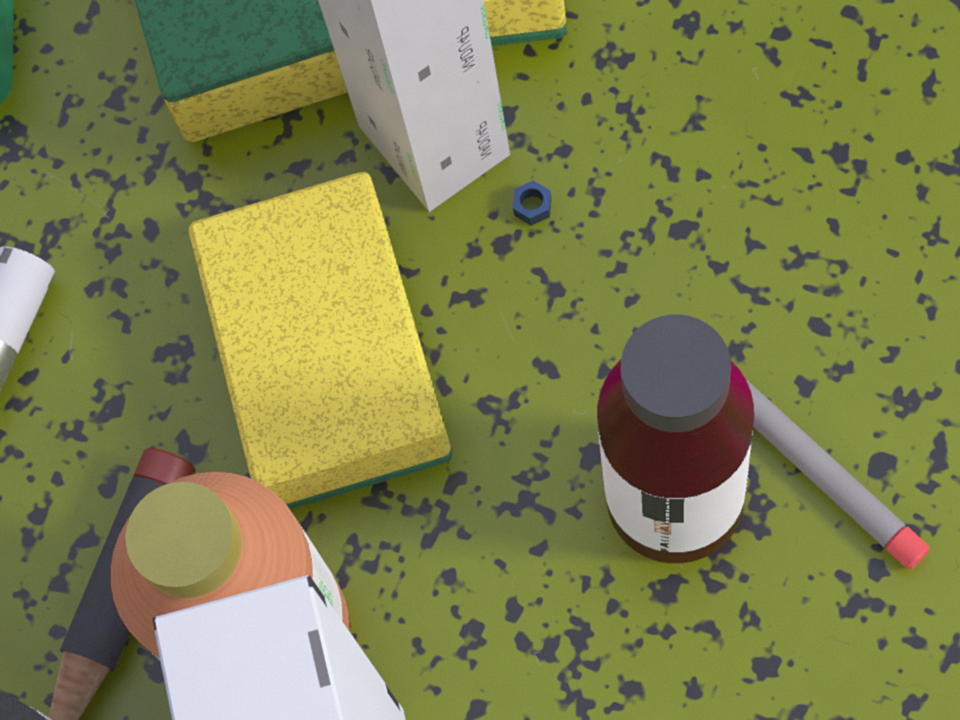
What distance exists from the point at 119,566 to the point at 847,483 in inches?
9.29

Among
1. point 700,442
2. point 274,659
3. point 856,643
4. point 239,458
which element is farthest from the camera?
point 239,458

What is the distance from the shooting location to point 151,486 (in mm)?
652

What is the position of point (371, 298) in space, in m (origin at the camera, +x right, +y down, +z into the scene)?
(-0.036, -0.021, 0.654)

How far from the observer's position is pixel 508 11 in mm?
697

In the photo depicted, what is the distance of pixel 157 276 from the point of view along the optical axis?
700 mm

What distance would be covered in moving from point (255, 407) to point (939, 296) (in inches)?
9.26

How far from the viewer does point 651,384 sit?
53.5 cm

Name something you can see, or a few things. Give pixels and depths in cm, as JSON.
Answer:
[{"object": "bottle", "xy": [675, 440], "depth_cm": 54.9}, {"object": "pen", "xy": [837, 482], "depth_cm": 64.0}]

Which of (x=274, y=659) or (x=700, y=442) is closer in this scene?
(x=274, y=659)

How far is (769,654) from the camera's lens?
2.076 ft

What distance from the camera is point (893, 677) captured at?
627mm

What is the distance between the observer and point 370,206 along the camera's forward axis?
2.186ft

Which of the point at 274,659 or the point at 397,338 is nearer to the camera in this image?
the point at 274,659

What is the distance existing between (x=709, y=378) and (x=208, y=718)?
0.543 feet

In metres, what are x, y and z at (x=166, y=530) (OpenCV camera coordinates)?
(-0.087, 0.047, 0.542)

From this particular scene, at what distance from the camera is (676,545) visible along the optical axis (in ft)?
2.049

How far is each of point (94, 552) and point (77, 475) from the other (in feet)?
0.094
